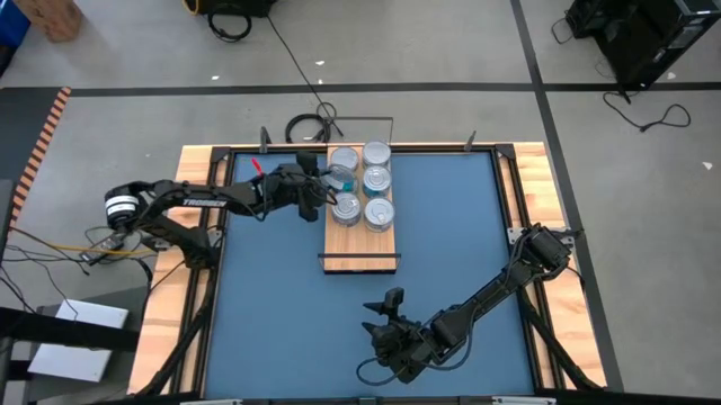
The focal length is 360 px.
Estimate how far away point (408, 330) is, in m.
0.79
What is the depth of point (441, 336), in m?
0.72
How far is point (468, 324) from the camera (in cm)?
70.0
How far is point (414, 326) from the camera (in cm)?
79.5
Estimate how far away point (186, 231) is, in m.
0.87
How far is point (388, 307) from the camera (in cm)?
80.6
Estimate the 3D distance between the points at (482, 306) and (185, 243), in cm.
69.3
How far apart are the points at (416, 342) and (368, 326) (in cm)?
17.4
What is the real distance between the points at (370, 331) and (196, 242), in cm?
48.2
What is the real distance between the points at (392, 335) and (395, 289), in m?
0.10
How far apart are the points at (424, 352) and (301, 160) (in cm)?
53.0
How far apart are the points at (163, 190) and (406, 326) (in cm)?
57.7
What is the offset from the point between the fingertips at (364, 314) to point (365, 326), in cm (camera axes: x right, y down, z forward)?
0.3, 2.8, -1.0
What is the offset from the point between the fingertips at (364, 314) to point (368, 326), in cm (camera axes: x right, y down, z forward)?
1.1, 2.8, -0.9
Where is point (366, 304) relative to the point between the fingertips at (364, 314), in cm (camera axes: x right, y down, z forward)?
0.5, -3.0, -1.7
